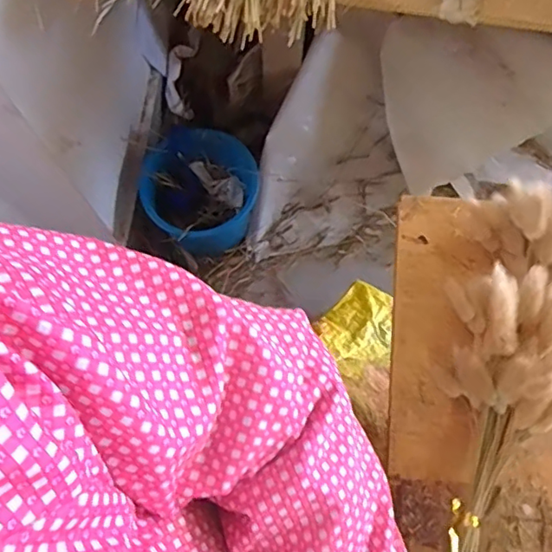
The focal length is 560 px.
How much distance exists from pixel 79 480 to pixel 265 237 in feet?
2.831

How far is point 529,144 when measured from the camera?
1.057 meters

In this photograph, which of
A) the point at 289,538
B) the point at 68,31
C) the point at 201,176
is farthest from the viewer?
the point at 201,176

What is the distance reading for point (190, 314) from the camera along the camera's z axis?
0.832ft

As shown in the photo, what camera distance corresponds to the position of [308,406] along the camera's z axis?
28.4cm

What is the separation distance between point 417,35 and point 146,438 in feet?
3.042

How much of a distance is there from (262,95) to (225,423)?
903mm

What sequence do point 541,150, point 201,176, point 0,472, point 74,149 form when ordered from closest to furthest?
point 0,472
point 74,149
point 201,176
point 541,150

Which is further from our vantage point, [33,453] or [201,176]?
[201,176]

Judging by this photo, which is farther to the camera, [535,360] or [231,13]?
[231,13]

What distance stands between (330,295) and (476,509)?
65.4 centimetres

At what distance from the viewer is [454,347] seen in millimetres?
438

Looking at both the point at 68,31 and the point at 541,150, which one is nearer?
the point at 68,31

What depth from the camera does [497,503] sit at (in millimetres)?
407

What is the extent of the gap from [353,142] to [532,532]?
809 mm

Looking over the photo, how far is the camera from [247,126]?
3.505 feet

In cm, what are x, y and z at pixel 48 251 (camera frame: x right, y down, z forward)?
(-9.5, -1.0, 23.2)

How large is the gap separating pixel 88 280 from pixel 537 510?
0.363m

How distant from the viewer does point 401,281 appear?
461 mm

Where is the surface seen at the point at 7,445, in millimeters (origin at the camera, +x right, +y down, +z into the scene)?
(-71, 45, 146)

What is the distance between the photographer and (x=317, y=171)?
1.052 m

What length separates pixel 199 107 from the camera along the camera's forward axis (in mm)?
1054

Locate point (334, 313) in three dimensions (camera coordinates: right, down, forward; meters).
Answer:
(0.099, 0.063, 0.937)
